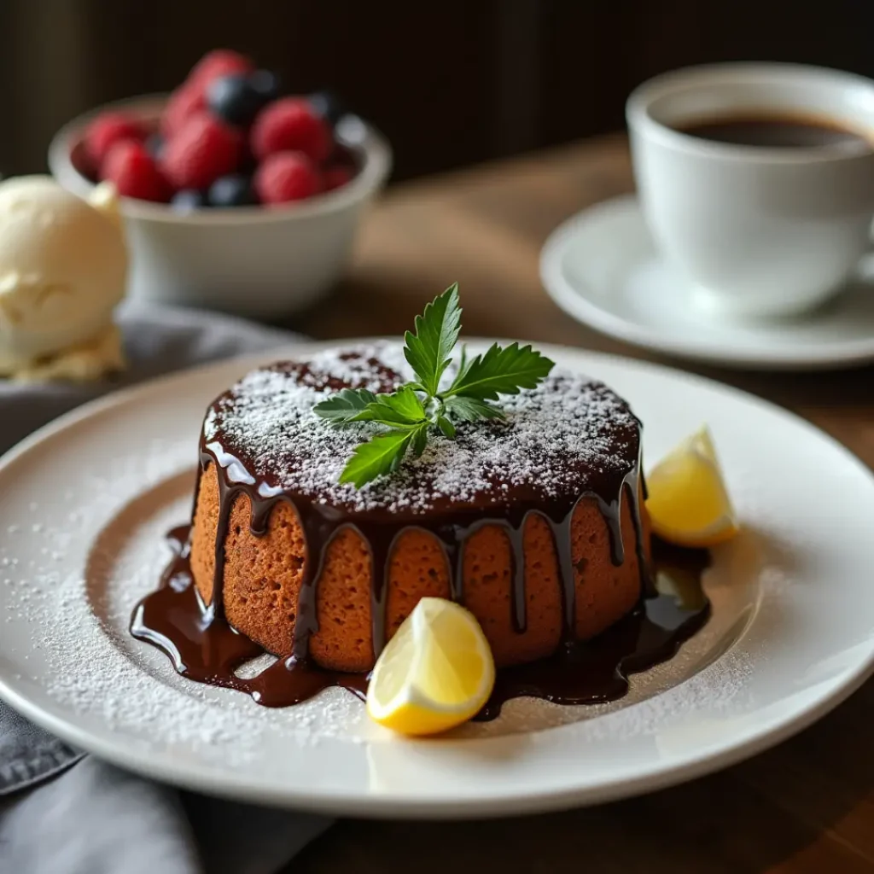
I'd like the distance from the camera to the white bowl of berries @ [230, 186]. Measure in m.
0.591 m.
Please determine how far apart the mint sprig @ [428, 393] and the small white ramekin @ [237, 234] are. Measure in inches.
I'd say 6.2 in.
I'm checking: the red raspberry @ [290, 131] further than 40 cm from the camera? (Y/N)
Y.
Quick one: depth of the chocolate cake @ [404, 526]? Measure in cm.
It's about 42.5 cm away.
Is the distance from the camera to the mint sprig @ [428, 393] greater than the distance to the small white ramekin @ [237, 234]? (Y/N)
N.
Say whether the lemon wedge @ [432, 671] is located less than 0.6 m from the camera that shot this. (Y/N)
Y.
